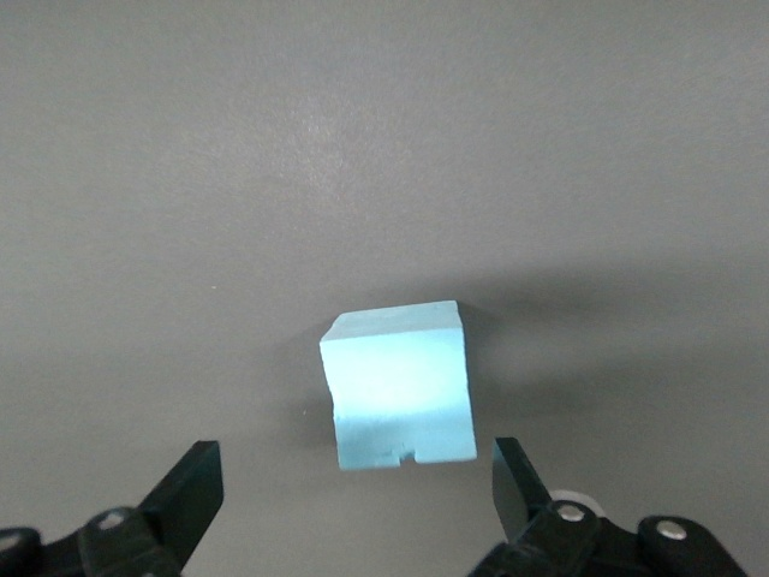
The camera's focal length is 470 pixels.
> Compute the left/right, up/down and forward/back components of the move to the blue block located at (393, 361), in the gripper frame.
In the end effector's own frame, reaching the blue block located at (393, 361) takes a move of 0.012 m right, 0.031 m up and 0.034 m forward.
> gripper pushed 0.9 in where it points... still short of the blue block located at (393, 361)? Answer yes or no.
yes
